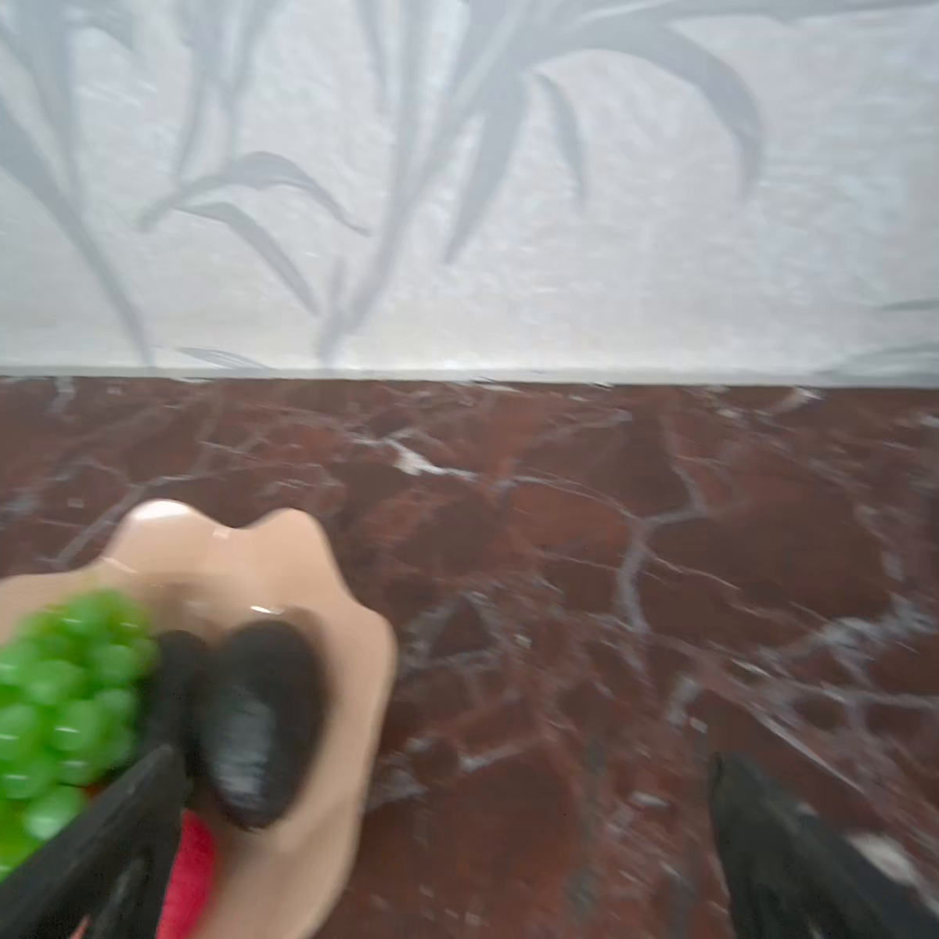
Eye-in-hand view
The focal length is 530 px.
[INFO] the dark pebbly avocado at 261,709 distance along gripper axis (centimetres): 11.4
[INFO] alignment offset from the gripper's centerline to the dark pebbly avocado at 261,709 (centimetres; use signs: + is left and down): (8.0, 11.6)
